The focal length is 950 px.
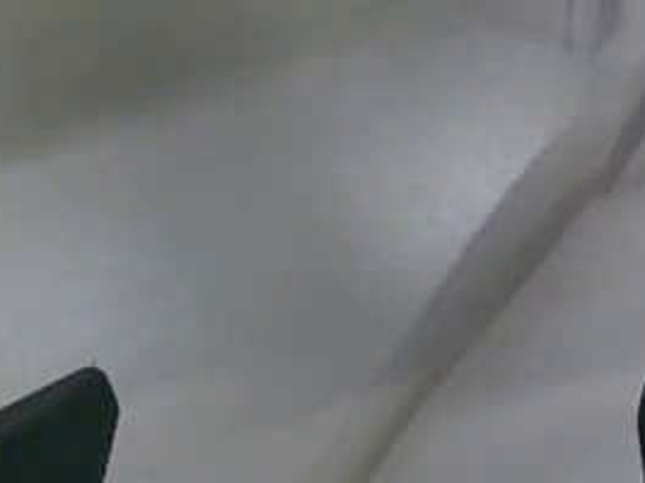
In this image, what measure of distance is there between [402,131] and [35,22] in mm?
78

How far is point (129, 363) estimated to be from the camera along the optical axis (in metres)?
0.21

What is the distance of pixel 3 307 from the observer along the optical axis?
19.8 centimetres

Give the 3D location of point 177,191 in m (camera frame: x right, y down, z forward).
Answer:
(-0.030, -0.010, 0.200)

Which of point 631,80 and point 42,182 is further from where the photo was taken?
point 631,80

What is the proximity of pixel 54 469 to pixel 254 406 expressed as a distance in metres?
0.10

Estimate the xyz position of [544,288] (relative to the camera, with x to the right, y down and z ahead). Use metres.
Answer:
(0.054, 0.012, 0.229)

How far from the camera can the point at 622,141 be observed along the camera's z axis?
0.23m

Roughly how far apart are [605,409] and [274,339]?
0.09 meters

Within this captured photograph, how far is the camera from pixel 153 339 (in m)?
0.21

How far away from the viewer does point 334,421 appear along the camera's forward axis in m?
0.23

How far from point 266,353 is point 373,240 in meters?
0.04

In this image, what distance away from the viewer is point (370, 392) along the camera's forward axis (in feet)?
0.76

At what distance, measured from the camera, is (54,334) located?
0.20m

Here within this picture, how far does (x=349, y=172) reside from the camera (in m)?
0.21

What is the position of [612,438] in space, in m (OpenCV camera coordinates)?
(0.076, 0.052, 0.241)

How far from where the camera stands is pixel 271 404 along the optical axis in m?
0.23

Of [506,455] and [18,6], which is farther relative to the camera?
[506,455]

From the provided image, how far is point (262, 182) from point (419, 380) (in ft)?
0.22

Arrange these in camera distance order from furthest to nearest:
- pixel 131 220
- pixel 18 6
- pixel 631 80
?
pixel 631 80, pixel 131 220, pixel 18 6

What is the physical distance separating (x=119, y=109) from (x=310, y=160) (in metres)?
0.04

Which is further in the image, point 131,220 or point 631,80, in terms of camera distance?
point 631,80

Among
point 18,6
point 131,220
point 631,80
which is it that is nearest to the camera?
point 18,6
